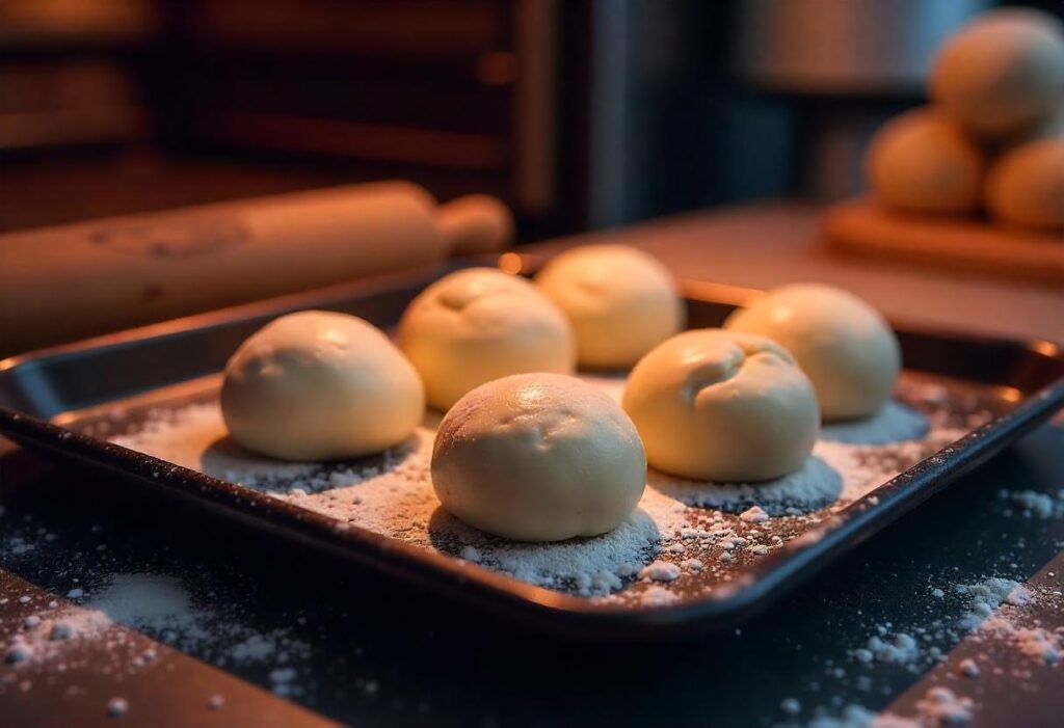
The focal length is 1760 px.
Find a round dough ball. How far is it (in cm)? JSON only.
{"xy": [538, 458], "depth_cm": 56.7}
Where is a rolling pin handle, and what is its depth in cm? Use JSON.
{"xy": [476, 224], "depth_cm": 95.9}
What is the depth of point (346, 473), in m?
0.640
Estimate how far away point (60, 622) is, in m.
0.530
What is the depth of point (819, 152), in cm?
130.8
